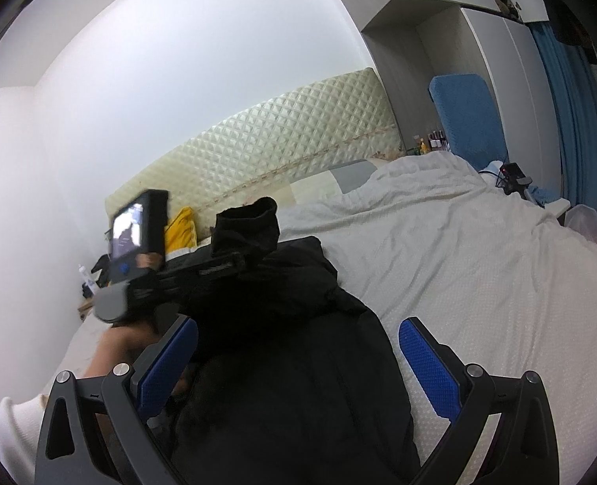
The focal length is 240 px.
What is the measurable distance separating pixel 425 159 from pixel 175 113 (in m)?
1.227

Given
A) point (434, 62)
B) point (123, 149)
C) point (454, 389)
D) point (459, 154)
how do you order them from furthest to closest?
point (123, 149), point (434, 62), point (459, 154), point (454, 389)

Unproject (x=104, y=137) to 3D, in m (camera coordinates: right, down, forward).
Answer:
(-1.214, -0.671, 1.050)

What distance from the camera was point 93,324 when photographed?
0.705 meters

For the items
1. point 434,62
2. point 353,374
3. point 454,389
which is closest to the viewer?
point 454,389

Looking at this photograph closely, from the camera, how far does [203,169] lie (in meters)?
1.115

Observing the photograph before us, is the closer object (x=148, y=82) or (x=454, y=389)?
(x=454, y=389)

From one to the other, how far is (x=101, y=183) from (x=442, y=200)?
1.796 m

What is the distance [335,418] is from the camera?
180 mm

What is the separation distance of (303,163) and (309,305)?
0.909 metres

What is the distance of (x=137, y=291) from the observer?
6.02 inches

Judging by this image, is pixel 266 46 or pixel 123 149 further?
pixel 123 149

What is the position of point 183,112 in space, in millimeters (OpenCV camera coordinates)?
(-610, -700, 1058)

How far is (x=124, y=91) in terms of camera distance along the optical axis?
0.954 m

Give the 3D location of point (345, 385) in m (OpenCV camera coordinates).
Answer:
(0.049, 0.147, 0.216)

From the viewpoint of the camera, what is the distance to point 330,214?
673 mm

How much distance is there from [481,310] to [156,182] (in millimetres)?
1395

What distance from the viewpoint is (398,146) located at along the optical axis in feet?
3.637

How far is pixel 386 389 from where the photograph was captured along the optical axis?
0.191 meters

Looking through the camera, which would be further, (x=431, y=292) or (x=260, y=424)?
(x=431, y=292)

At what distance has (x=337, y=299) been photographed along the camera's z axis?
33.6 centimetres

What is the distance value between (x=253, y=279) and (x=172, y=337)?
261 mm

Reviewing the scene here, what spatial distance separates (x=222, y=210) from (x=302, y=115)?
24.13 inches
